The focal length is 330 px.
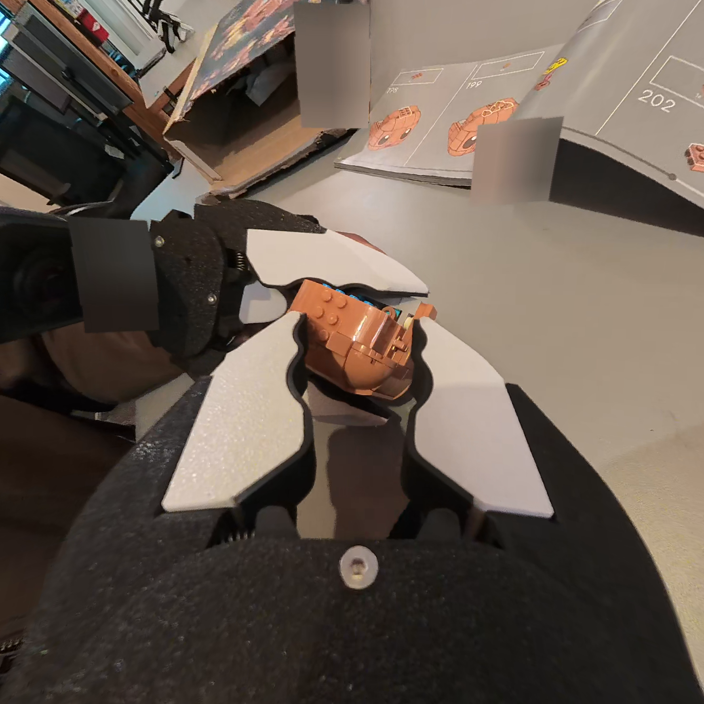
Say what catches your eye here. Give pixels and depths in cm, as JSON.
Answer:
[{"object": "model", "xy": [358, 347], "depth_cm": 13.5}, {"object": "open instruction booklet", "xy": [454, 121], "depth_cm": 26.1}]

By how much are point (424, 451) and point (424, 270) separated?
0.590 ft

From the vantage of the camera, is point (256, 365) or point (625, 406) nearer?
point (256, 365)

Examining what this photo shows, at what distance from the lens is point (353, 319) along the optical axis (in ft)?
0.45

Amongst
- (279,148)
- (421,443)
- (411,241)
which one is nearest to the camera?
(421,443)

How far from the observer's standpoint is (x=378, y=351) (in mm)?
140

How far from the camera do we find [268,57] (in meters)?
0.46

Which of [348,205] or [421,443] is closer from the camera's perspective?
[421,443]

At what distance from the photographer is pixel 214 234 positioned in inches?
6.34

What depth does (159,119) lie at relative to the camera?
2.18m

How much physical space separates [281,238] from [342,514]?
157 millimetres

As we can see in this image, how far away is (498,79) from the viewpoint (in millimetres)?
253

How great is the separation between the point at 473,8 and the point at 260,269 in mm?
385

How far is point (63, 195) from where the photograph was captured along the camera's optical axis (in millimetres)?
1845

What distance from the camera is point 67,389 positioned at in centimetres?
33.4

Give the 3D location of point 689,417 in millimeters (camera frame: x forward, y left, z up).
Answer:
(135, -143, -27)

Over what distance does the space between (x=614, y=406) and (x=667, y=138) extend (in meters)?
0.13

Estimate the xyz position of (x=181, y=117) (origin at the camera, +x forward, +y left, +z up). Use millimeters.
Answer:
(400, 212, 292)
